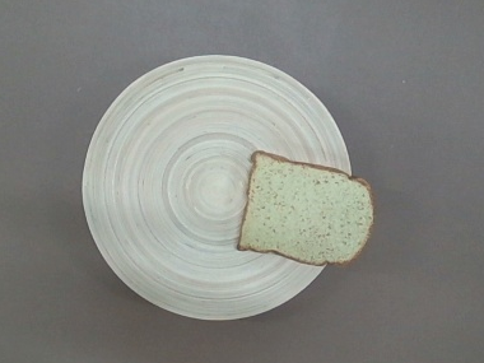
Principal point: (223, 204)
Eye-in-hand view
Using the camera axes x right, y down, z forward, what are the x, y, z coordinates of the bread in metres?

(0.092, 0.007, 0.544)

